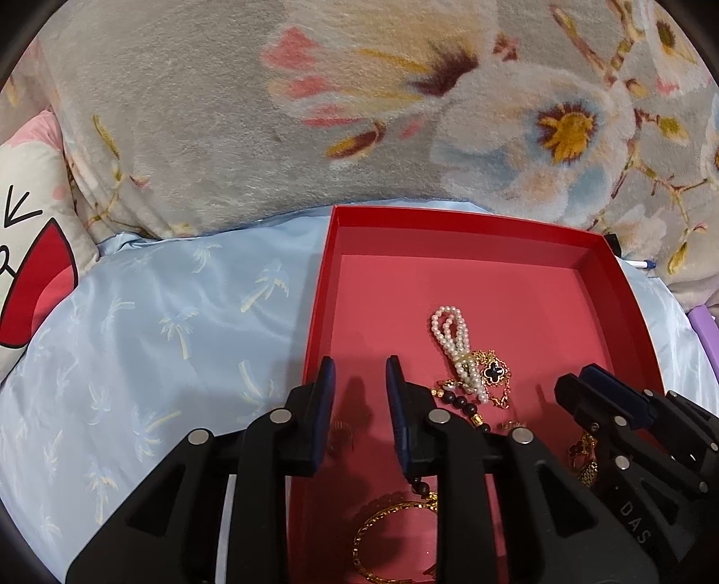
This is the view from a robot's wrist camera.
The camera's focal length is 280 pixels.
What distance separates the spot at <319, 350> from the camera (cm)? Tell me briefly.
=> Measured from the camera, the spot at <319, 350> is 14.5cm away.
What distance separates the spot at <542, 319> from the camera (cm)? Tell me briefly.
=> Measured from the camera, the spot at <542, 319> is 18.2cm away.
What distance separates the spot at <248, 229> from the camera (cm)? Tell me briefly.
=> Measured from the camera, the spot at <248, 229> is 28.0cm away.
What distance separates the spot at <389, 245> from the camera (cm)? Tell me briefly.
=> Measured from the camera, the spot at <389, 245> is 21.0cm away.
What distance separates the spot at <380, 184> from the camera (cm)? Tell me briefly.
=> Measured from the camera, the spot at <380, 184> is 25.3cm away.
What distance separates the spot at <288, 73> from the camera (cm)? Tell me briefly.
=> Measured from the camera, the spot at <288, 73> is 16.1cm away.
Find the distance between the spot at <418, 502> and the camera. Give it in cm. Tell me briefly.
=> The estimated depth of the spot at <418, 502> from the camera is 11.5cm.
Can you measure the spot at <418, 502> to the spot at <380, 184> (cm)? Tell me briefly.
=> A straight line from the spot at <418, 502> to the spot at <380, 184> would be 25.8cm long.
